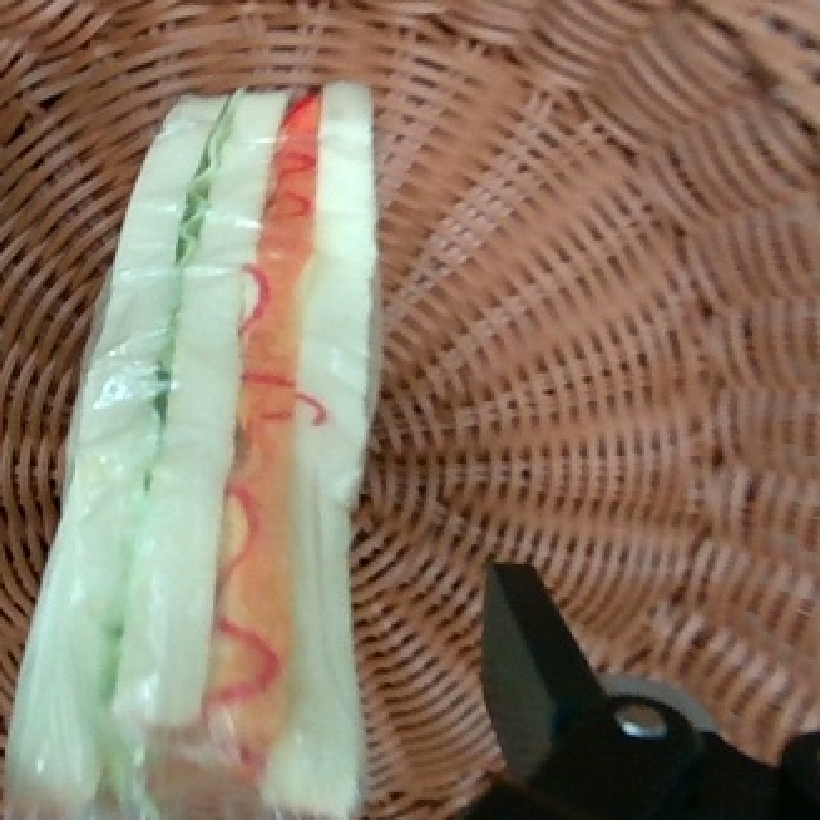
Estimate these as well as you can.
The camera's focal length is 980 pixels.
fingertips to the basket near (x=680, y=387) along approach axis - 8 centimeters
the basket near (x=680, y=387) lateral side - right
